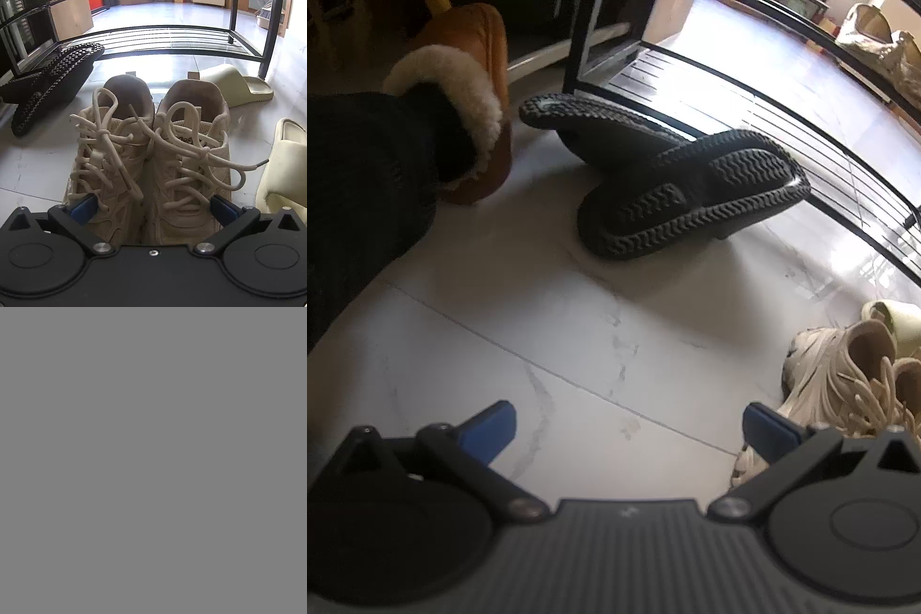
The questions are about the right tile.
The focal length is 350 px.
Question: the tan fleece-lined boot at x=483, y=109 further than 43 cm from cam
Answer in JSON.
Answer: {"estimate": false}

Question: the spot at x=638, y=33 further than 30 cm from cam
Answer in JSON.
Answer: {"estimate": true}

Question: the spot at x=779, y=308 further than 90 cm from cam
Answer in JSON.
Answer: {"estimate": false}

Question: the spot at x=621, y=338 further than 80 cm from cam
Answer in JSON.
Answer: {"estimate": false}

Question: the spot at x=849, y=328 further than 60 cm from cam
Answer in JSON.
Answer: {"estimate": false}

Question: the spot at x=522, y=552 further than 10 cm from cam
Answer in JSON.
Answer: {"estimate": false}

